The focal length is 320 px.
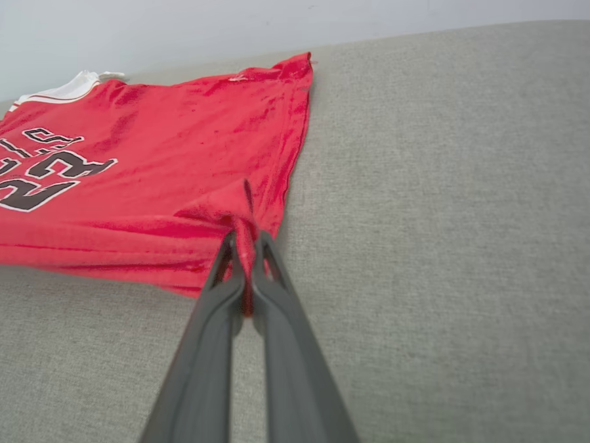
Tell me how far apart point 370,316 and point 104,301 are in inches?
6.50

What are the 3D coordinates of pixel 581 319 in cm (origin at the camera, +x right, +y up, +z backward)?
(13.7, -4.7, -17.0)

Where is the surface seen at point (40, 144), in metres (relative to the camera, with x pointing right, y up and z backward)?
(-0.257, 0.078, -0.285)

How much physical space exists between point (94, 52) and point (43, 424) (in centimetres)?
63.5

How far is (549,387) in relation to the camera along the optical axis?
6.11 inches

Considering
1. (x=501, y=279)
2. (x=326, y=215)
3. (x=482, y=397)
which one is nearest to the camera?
(x=482, y=397)

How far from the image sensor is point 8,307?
0.654ft

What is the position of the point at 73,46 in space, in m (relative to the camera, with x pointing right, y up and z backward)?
(-0.420, 0.336, -0.542)

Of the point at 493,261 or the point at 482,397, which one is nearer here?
the point at 482,397

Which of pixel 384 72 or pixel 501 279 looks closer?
pixel 501 279

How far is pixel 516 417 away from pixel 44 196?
310mm

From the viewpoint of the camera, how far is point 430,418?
152mm

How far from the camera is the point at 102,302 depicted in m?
0.19

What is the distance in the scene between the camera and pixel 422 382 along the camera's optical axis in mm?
160

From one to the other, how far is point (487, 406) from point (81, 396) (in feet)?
0.69

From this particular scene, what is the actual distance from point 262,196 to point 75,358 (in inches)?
6.18

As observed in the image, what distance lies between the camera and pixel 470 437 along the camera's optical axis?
5.82 inches

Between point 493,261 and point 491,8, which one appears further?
point 491,8

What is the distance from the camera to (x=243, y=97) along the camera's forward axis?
29.7 centimetres

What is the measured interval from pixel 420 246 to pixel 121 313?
0.612ft

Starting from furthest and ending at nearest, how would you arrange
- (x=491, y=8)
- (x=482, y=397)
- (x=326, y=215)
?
(x=491, y=8), (x=326, y=215), (x=482, y=397)

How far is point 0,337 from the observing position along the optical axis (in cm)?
18.9

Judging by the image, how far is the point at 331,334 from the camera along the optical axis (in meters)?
0.17
